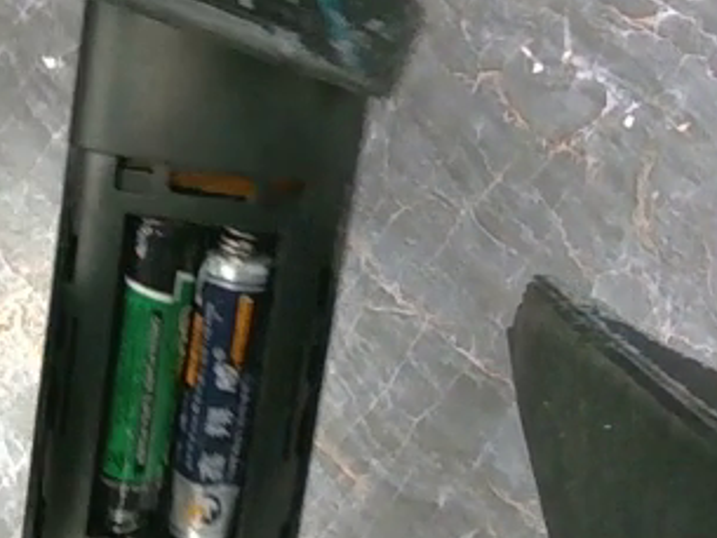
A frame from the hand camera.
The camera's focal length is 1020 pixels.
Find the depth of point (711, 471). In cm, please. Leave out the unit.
9.1

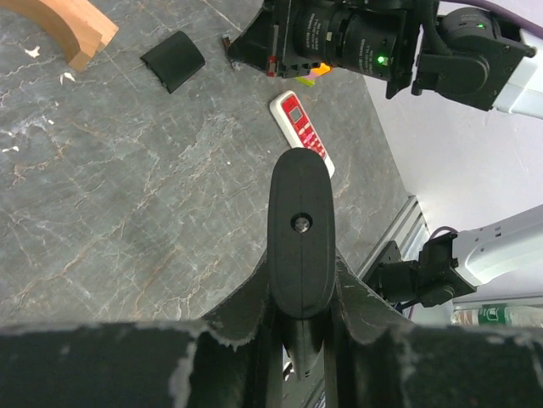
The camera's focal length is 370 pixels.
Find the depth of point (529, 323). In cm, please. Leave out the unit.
69.9

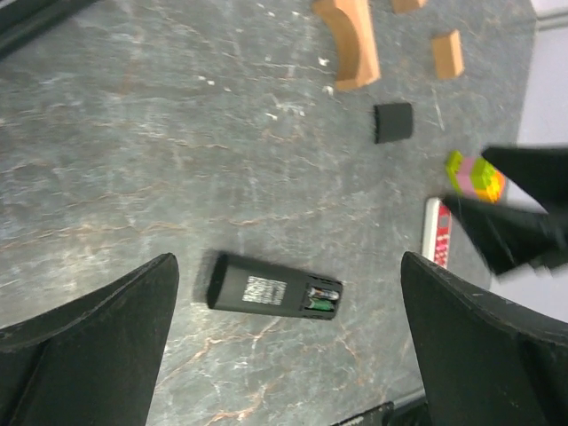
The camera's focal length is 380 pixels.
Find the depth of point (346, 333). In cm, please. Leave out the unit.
40.8

